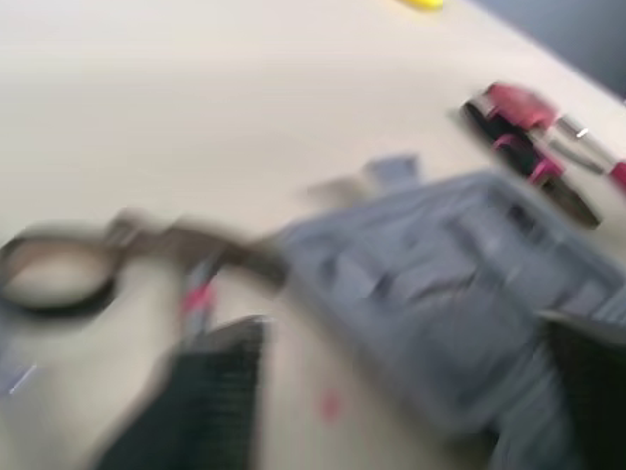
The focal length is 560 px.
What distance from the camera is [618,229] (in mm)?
403

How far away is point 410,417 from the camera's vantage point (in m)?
0.195

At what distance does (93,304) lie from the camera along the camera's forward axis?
192mm

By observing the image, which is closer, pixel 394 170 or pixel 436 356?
pixel 436 356

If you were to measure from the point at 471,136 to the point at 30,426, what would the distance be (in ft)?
1.242

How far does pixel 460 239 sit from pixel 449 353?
0.093 m

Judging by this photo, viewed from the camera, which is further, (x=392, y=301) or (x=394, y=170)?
(x=394, y=170)

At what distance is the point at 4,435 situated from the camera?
0.495ft

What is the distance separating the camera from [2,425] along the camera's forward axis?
0.153 meters

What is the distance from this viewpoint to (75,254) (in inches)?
8.17

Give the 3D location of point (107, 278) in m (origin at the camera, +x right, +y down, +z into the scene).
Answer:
(-0.072, 0.016, 0.203)

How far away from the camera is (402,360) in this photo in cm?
20.5

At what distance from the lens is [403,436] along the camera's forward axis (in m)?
0.187

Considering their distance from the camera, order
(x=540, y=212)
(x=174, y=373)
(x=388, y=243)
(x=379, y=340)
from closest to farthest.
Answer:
(x=174, y=373)
(x=379, y=340)
(x=388, y=243)
(x=540, y=212)

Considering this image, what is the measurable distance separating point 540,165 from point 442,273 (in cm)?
20.4

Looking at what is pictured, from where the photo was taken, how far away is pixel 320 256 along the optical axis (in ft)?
0.780

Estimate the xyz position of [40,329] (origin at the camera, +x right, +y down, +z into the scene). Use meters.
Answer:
(-0.085, 0.030, 0.179)

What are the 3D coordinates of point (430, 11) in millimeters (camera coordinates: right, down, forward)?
(150, -280, 711)

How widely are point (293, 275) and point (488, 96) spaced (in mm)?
370

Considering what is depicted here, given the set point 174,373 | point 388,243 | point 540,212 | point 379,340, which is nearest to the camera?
point 174,373

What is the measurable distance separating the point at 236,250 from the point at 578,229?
266 millimetres

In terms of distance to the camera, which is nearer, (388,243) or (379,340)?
(379,340)

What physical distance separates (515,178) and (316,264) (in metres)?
0.242
